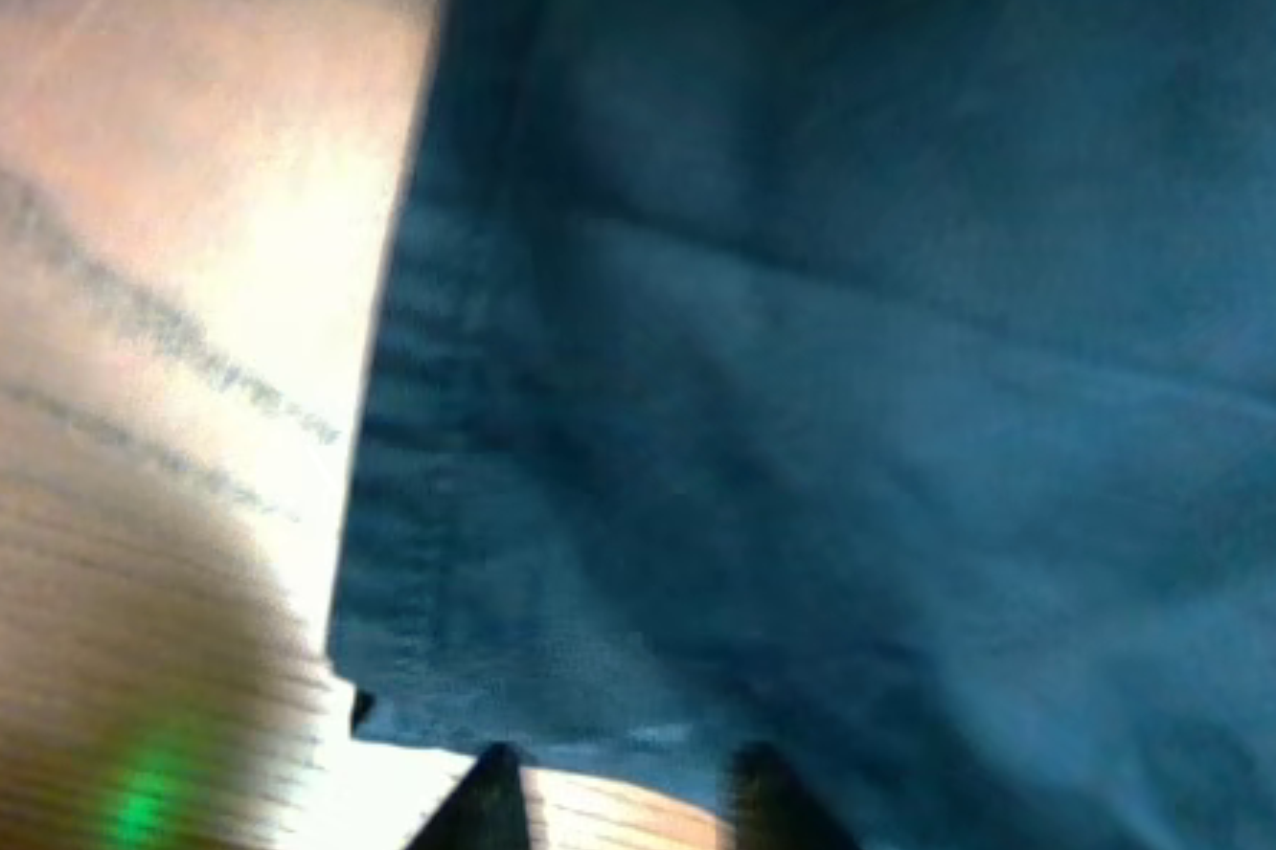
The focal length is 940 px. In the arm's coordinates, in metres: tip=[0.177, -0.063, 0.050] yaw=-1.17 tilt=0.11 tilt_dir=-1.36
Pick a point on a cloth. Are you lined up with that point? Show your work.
Cloth: pixel (952, 426)
Spot straight below the gripper: (584, 486)
Gap right in the image ≈ 0.059 m
Gap up in the image ≈ 0.010 m
Image right, in the arm's axes = (cos(yaw), sin(yaw)) = (cos(-1.17), sin(-1.17)) = (0.390, -0.921)
Image up, in the arm's axes = (-sin(yaw), cos(yaw)) = (0.921, 0.390)
Move = gap right × image right + gap up × image up = 0.059 × (0.390, -0.921) + 0.010 × (0.921, 0.390) = (0.032, -0.050) m
New position = tip + move = (0.177, -0.063) + (0.032, -0.050) = (0.209, -0.113) m
Distance to move = √(0.032² + (-0.050)²) = 0.059 m
Lined up (within 0.02 m)? 0.059 ≥ 0.02, so no
